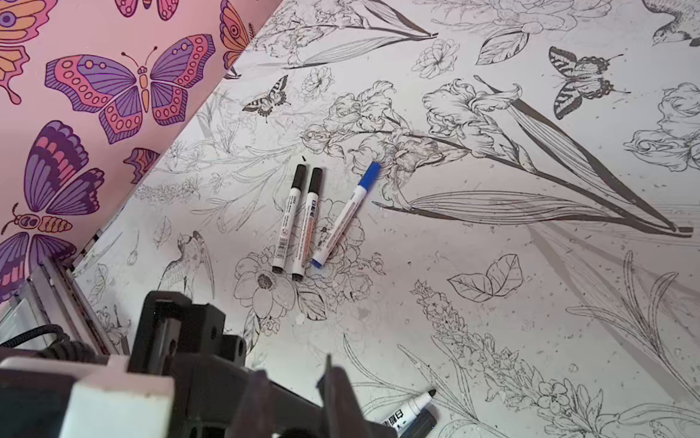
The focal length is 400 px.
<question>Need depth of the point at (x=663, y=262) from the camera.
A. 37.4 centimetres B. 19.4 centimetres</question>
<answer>A. 37.4 centimetres</answer>
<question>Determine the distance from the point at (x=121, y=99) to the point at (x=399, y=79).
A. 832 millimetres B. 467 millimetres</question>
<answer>B. 467 millimetres</answer>
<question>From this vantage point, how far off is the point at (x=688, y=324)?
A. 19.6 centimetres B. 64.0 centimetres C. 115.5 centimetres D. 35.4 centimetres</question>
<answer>D. 35.4 centimetres</answer>
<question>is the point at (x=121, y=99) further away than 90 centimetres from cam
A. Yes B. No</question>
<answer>B. No</answer>
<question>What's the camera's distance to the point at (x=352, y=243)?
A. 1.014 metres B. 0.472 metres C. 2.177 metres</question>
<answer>B. 0.472 metres</answer>
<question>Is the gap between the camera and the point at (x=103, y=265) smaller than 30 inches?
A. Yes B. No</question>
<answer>A. Yes</answer>
